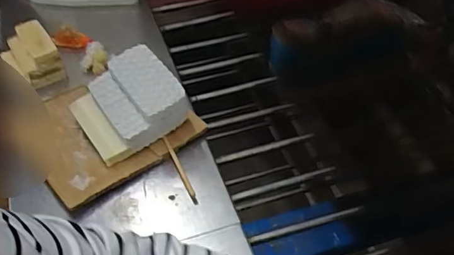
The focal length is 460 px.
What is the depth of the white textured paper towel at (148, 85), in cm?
53.2
